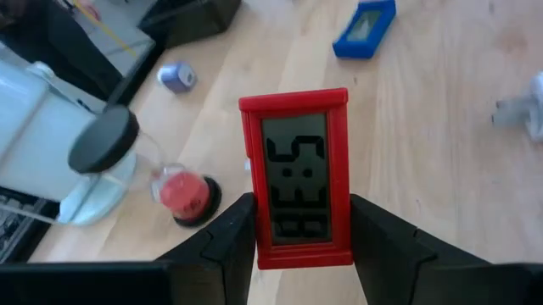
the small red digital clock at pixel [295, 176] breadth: 3 centimeters.
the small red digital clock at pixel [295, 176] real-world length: 6 centimeters.
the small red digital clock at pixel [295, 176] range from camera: 9 centimeters.
